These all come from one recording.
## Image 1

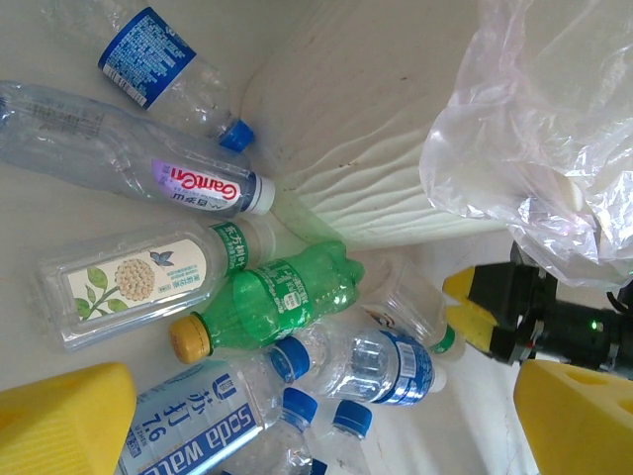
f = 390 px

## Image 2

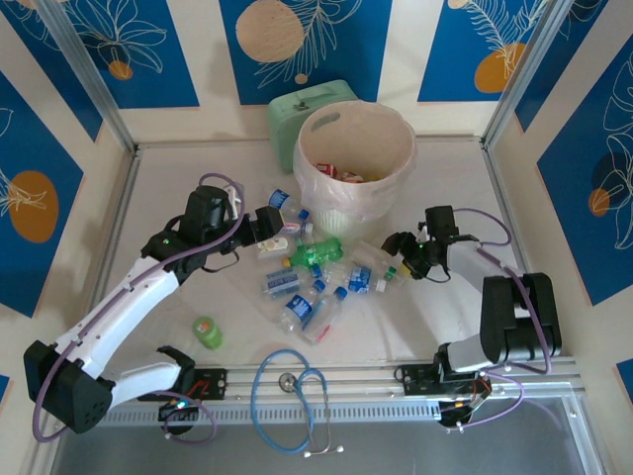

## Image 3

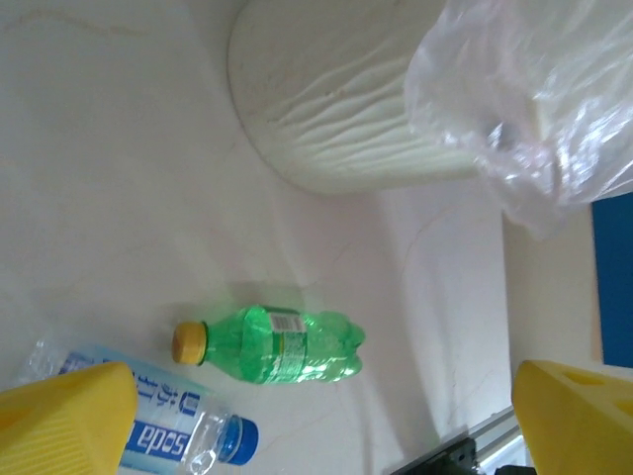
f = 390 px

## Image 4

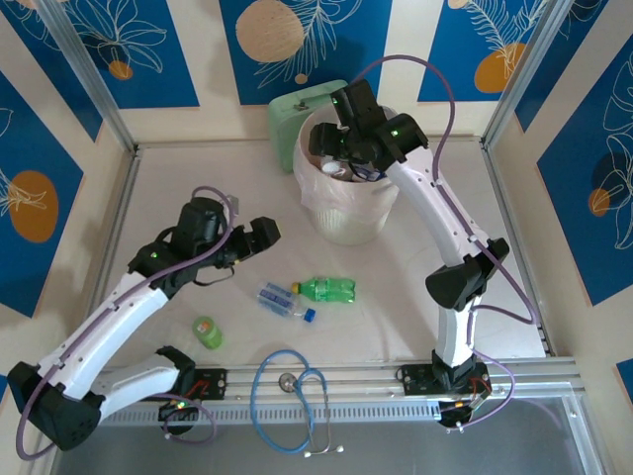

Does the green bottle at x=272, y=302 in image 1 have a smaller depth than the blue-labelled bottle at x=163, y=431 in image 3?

no

